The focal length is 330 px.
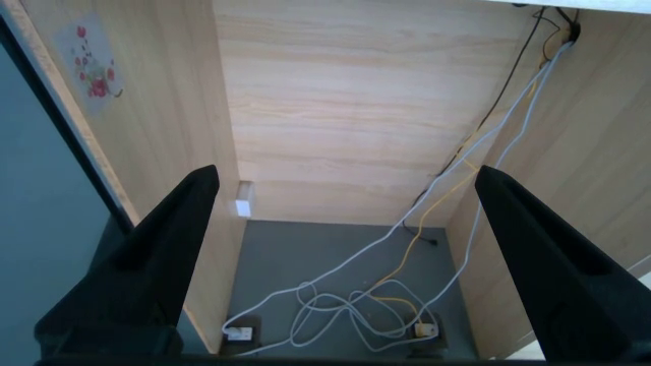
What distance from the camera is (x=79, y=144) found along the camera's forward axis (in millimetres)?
354

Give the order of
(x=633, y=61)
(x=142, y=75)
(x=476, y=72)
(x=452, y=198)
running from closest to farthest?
(x=142, y=75) → (x=633, y=61) → (x=476, y=72) → (x=452, y=198)

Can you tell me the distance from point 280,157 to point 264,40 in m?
0.34

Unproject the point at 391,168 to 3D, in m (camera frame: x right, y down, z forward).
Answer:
(0.189, -0.070, 1.034)

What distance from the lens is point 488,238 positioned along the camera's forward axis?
99.4 centimetres

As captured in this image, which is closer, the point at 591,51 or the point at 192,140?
the point at 192,140

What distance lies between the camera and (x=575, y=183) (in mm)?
703

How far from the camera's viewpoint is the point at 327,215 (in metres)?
1.19

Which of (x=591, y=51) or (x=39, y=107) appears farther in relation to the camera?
(x=591, y=51)

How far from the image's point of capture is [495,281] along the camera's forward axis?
94.6 cm

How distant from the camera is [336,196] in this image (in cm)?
112.4

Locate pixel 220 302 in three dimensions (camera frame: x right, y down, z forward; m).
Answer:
(-0.287, 0.294, 0.914)

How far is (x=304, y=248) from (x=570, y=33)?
0.90 metres

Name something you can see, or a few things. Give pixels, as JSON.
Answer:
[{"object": "loose cables", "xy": [355, 304]}]

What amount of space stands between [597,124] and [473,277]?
0.56 metres

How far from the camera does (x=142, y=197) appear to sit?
0.45 meters

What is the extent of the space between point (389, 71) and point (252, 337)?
0.80 meters

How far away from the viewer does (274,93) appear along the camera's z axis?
83.5 centimetres
